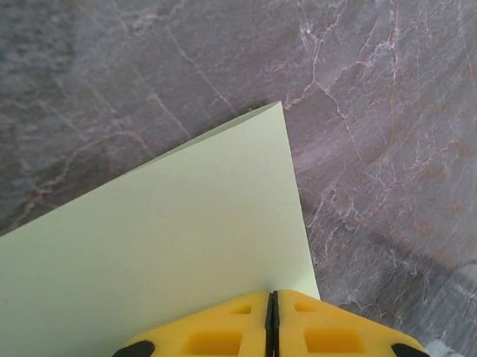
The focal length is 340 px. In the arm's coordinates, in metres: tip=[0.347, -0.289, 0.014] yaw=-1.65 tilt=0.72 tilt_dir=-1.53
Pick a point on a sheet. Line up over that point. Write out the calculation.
Sheet: at (149, 256)
Spot straight below the gripper: (268, 303)
Error right in the picture ≈ -0.030 m
Error up in the picture ≈ 0.030 m
Picture right, in the arm's axes = (cos(yaw), sin(yaw)) = (cos(-1.65), sin(-1.65)) = (-0.079, -0.997)
Picture up, in the arm's axes = (-sin(yaw), cos(yaw)) = (0.997, -0.079)
Move = error right · picture right + error up · picture up = -0.030 · (-0.079, -0.997) + 0.030 · (0.997, -0.079) = (0.032, 0.028) m
Goal = tip + move = (0.347, -0.289) + (0.032, 0.028) = (0.379, -0.261) m
Length of the move = √(0.032² + 0.028²) = 0.043 m
Lined up before moving (within 0.02 m)? 0.043 ≥ 0.02, so no
